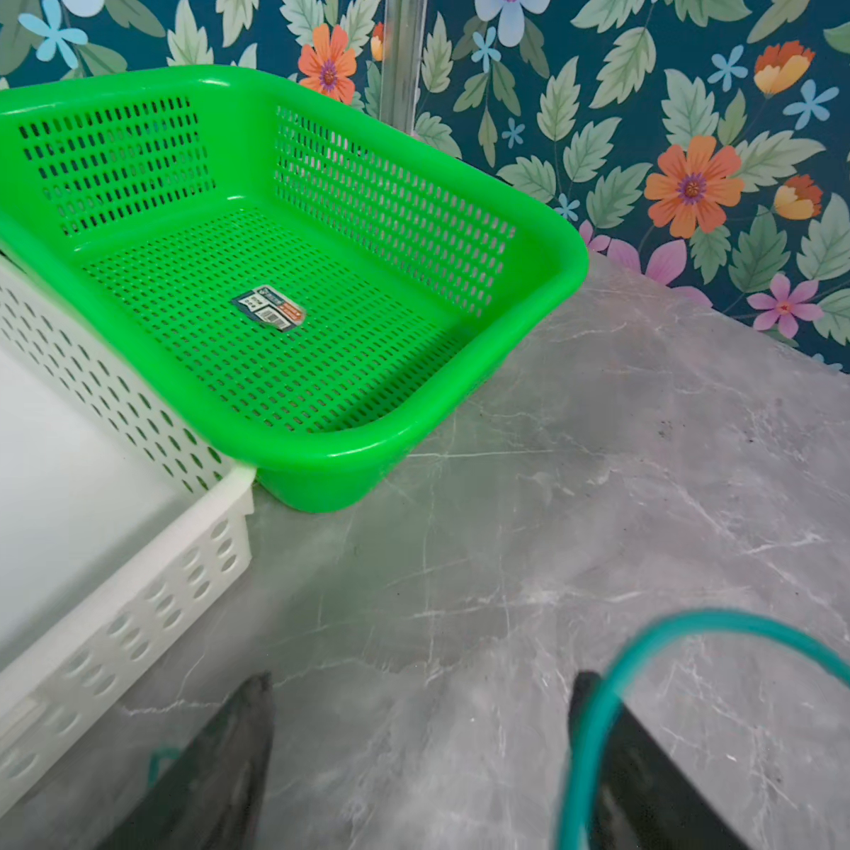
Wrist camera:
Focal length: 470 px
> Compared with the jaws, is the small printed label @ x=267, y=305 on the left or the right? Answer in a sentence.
Relative to the gripper, the small printed label @ x=267, y=305 is on the left.
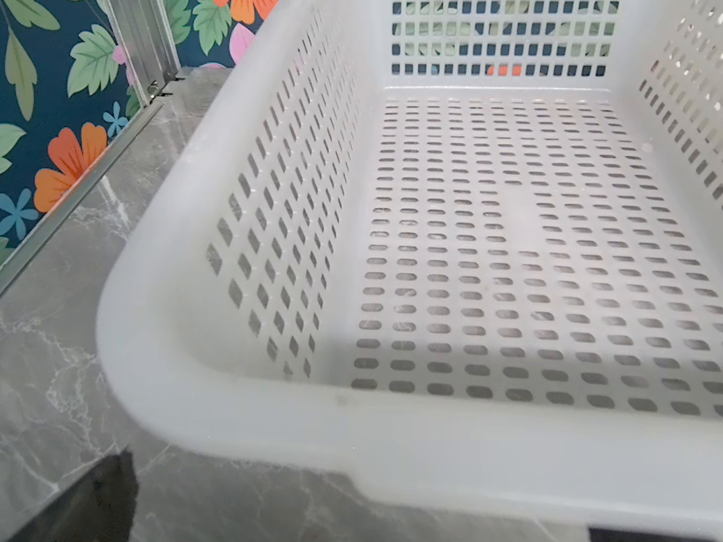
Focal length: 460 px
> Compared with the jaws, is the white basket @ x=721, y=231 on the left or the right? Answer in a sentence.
Relative to the gripper, the white basket @ x=721, y=231 is on the right.
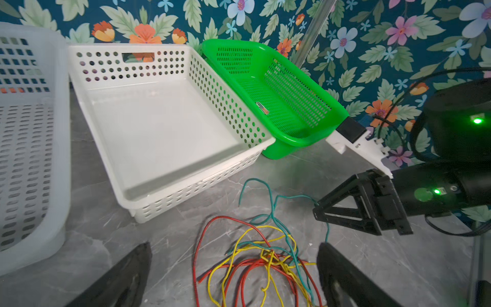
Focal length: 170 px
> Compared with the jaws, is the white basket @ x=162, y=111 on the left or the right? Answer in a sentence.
Relative to the gripper, the white basket @ x=162, y=111 is on the left.
